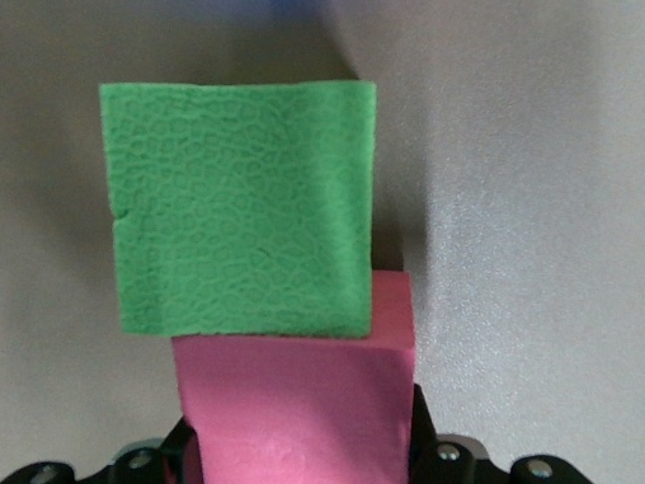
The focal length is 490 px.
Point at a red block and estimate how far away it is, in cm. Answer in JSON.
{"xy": [296, 413], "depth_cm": 11.6}
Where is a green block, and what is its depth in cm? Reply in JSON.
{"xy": [239, 224], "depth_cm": 11.3}
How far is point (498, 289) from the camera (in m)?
0.176
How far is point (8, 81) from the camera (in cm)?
16.3
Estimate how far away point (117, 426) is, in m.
0.189
